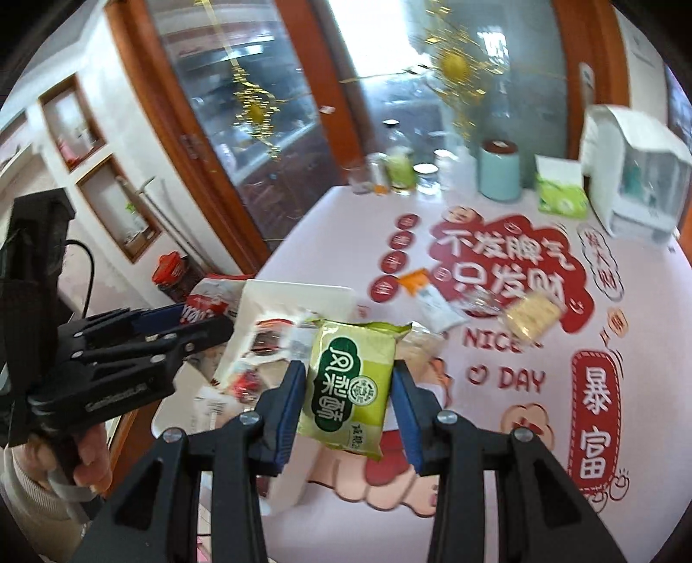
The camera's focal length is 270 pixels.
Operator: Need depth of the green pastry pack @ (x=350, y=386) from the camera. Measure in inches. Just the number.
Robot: 4.2
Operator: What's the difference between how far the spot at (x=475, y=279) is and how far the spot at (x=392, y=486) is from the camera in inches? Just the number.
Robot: 6.3
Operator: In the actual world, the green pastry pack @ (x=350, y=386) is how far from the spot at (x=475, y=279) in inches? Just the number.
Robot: 15.0
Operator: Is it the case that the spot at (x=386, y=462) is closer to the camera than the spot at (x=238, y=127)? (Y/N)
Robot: Y
